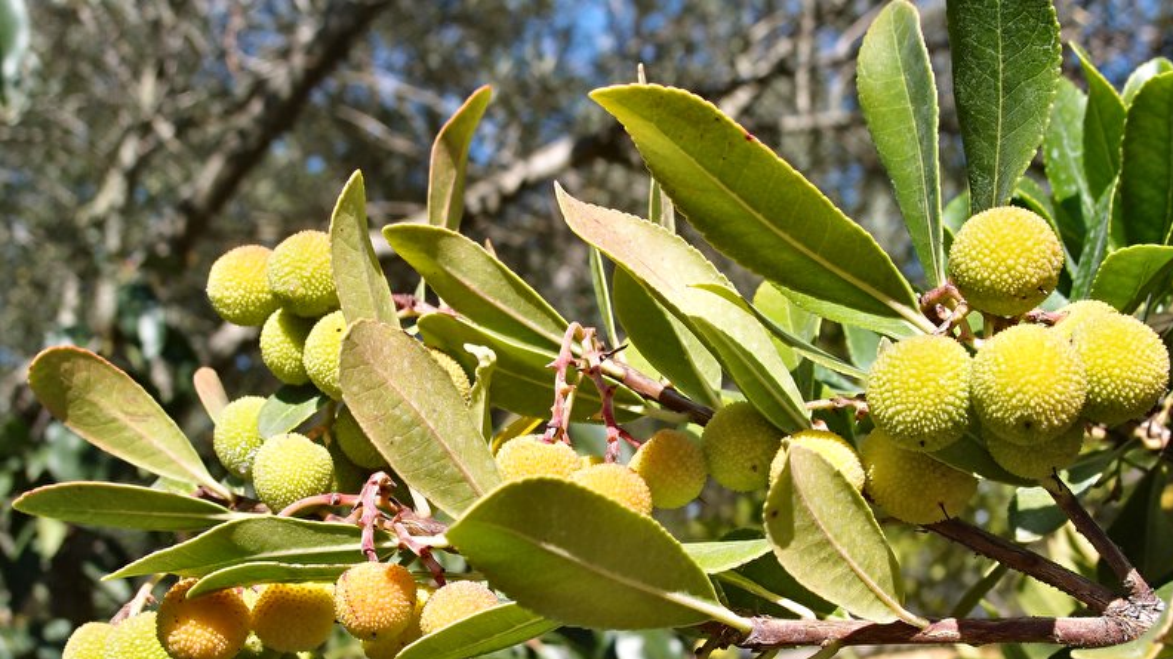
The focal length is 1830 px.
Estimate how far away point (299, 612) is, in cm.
33.3
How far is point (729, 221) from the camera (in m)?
0.298
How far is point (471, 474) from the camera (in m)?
0.297
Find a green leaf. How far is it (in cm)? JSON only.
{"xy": [756, 200], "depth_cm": 29.6}
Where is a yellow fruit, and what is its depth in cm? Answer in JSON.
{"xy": [1028, 384], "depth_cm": 27.5}
